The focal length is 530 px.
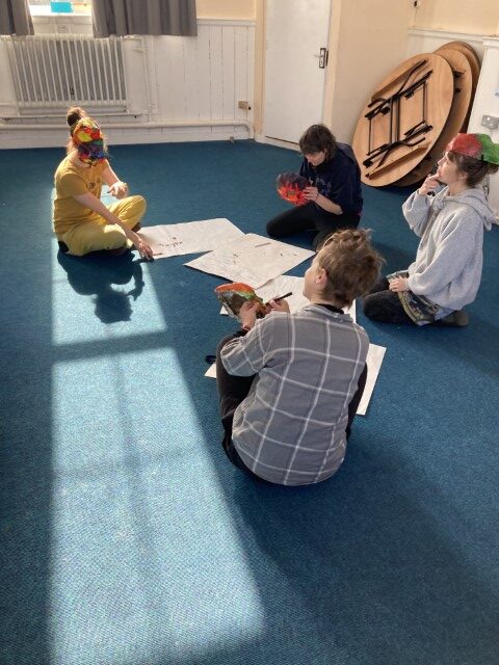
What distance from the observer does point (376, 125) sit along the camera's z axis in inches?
162

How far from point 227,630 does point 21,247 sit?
2.37 meters

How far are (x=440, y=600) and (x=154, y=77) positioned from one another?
4.61 metres

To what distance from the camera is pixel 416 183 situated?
392 centimetres

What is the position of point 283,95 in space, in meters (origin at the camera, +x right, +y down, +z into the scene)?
(0.30, -2.10, 4.69)

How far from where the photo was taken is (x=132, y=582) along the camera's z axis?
128 centimetres

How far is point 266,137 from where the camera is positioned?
4996 mm

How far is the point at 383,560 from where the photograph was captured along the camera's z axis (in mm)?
1358

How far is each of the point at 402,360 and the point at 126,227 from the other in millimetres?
1524

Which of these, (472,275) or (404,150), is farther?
(404,150)

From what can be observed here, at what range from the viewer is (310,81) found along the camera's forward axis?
441 cm

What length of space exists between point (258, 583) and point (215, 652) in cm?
19

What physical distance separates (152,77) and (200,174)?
4.05 ft

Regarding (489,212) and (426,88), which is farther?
(426,88)

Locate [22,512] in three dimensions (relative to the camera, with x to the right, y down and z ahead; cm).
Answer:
(-61, 49, 143)

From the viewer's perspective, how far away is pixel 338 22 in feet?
13.1

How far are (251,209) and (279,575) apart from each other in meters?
2.55

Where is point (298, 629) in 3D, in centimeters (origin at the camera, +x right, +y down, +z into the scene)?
(11, 67, 120)

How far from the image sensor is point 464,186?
208 centimetres

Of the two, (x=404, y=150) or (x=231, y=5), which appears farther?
(x=231, y=5)

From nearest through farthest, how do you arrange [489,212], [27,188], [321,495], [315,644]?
1. [315,644]
2. [321,495]
3. [489,212]
4. [27,188]

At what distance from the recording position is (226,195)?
12.0 feet

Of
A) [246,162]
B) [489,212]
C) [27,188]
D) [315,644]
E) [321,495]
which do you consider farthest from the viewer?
[246,162]
